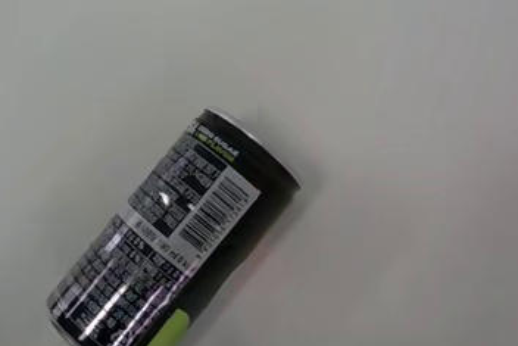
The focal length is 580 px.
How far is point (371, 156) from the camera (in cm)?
25.8
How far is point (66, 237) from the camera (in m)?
0.28
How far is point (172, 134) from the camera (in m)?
0.28
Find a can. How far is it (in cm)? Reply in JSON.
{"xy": [171, 248], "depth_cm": 21.4}
